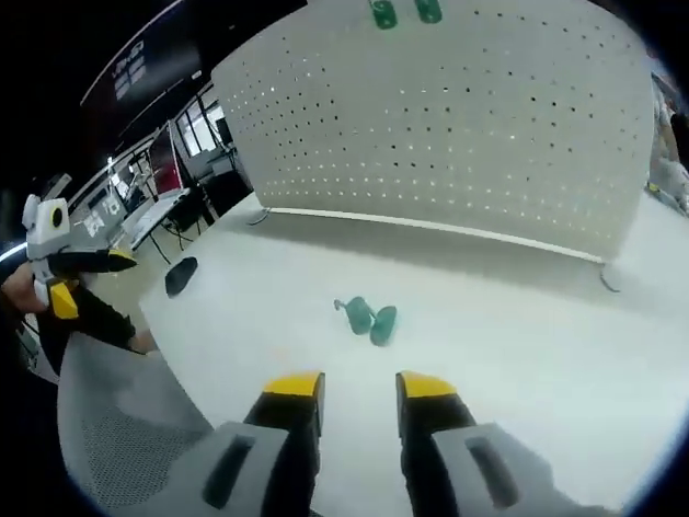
What distance is the upright white perforated mounting plate near (474, 127) from the camera at in cm? No need to be exact. Number only. 20
How far is the spot at pixel (462, 283) from where the picture was taken in cm? No need to be exact. Number only. 25
Depth estimate for the spot at pixel (317, 194), please. Use cm. No need to be exact. Number only. 41
Is it the green hook assembly near (367, 319) or the spot at pixel (241, 176) that's farther from the camera? spot at pixel (241, 176)
